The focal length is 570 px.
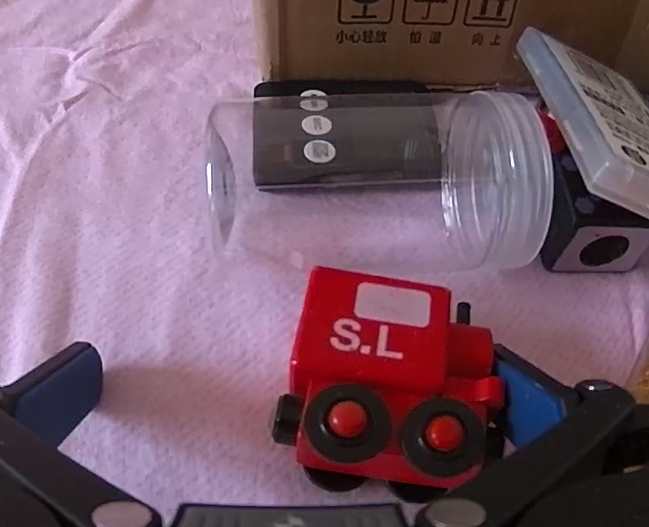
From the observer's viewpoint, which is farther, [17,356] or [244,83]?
[244,83]

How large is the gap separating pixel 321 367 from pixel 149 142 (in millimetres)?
123

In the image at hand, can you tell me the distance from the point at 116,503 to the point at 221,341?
95mm

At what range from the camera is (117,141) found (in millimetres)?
202

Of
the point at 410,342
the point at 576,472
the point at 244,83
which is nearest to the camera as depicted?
the point at 576,472

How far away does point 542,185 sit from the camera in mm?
141

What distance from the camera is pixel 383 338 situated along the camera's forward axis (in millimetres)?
126

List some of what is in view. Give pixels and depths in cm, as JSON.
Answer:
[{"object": "red toy train", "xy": [387, 382], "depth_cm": 12.1}]

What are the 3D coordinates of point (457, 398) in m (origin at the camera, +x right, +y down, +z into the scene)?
(0.030, 0.030, 0.123)

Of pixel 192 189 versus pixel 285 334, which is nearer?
pixel 285 334

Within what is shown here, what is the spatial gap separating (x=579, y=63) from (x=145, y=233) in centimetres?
16.3

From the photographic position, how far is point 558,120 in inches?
6.28

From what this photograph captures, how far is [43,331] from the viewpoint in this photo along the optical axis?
0.154 m

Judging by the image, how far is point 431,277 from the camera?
17.5 centimetres

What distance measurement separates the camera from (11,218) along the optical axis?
17.7 cm

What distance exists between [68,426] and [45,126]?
0.447 ft

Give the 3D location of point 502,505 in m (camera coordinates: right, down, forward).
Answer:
(0.023, 0.031, 0.065)

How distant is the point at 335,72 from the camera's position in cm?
21.2
